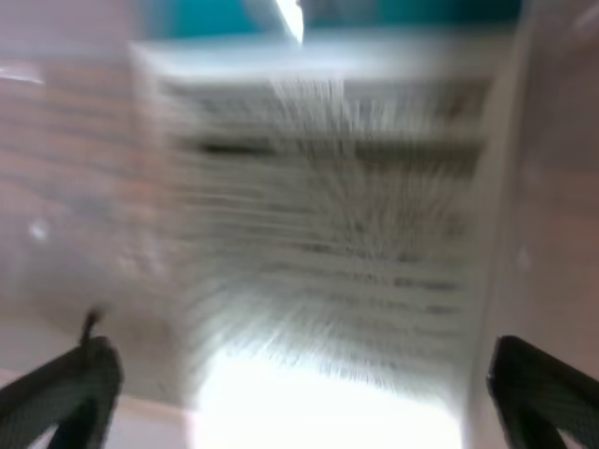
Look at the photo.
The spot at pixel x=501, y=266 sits 164 millimeters from the camera.
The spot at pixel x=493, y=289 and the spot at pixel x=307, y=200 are 86 millimeters apart.
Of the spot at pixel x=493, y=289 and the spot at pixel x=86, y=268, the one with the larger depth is the spot at pixel x=86, y=268.
